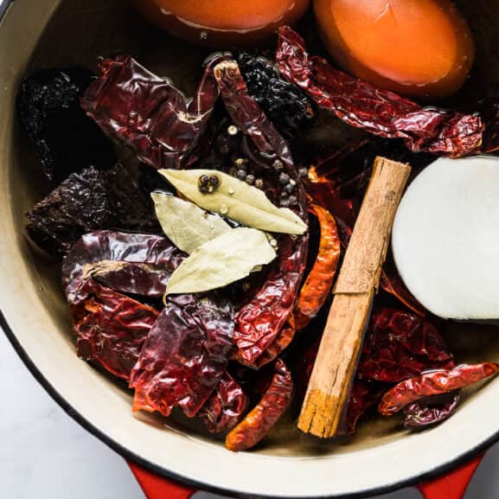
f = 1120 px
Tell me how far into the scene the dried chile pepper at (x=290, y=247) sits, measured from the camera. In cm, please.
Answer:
49.6 cm.
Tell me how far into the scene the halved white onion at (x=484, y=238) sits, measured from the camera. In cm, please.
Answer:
49.6 cm.
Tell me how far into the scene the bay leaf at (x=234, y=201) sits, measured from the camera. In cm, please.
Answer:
49.3 cm.
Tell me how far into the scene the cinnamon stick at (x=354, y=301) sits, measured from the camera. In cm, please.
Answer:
49.1 cm.
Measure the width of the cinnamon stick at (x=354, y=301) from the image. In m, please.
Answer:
I'd estimate 0.016 m.
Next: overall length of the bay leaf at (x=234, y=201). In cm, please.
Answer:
I'd say 7.0 cm.
